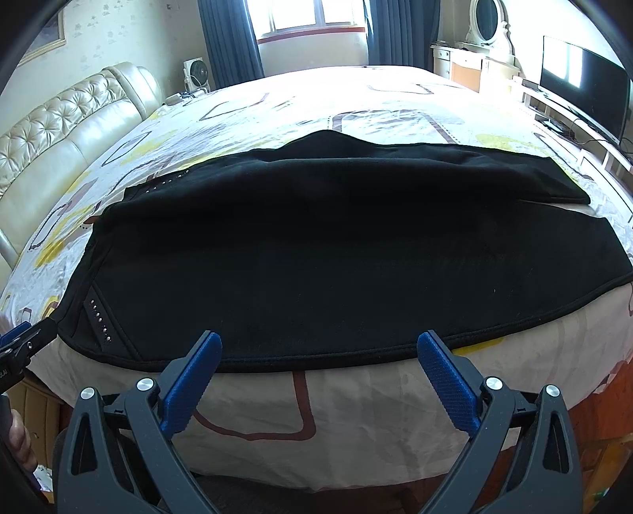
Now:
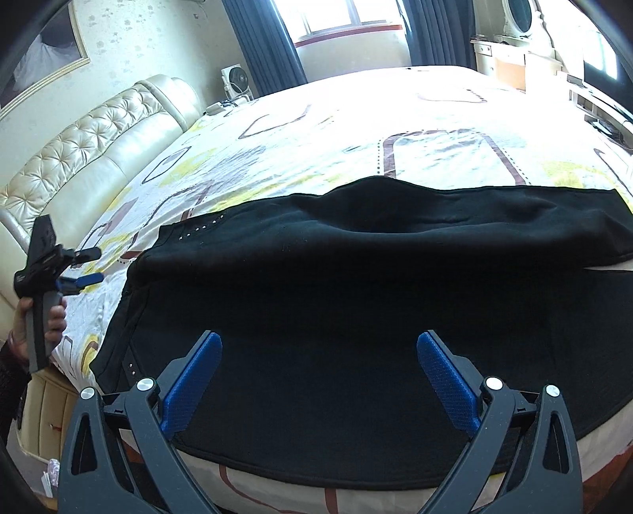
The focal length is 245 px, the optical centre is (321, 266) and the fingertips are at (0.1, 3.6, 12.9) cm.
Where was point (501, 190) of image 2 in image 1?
[433, 146]
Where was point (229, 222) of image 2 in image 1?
[195, 172]
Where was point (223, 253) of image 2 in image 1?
[191, 187]
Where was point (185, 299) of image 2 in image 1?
[151, 233]
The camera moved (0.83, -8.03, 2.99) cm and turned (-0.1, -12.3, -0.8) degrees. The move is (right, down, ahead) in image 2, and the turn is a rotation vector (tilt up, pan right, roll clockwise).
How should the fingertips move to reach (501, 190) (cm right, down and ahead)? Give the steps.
In image 1: (433, 146)
Lens distortion: too large to triangulate
Estimated depth ≈ 22.4 cm
Right of the camera ≈ 21.6 cm
Down from the camera ≈ -9.1 cm
Offset = (right, down, depth) - fingertips = (21.6, -9.1, 22.4) - (0.1, 3.6, 12.9) = (21.5, -12.7, 9.5) cm
Would closing now pinch that exact spot? no
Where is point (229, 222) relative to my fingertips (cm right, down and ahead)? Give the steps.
In image 1: (195, 172)
Lens distortion: too large to triangulate
Estimated depth ≈ 31.1 cm
Right of the camera ≈ -12.3 cm
Down from the camera ≈ -6.0 cm
Offset = (right, down, depth) - fingertips = (-12.3, -6.0, 31.1) - (0.1, 3.6, 12.9) = (-12.4, -9.6, 18.2) cm
Would closing now pinch that exact spot? no
